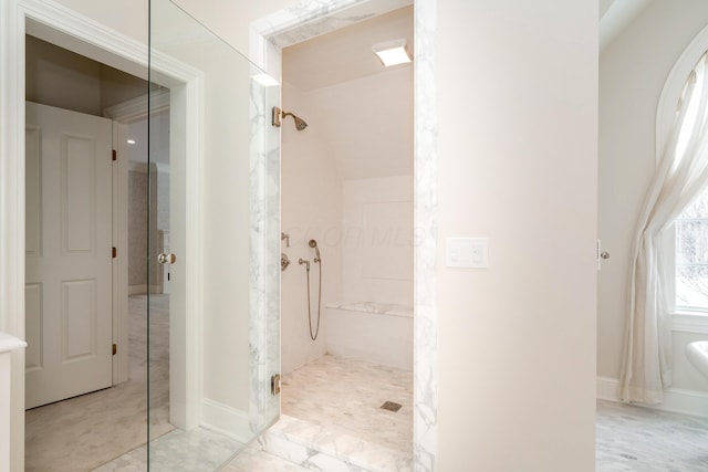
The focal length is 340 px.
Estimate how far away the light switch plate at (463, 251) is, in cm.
141.5
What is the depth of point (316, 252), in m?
3.434
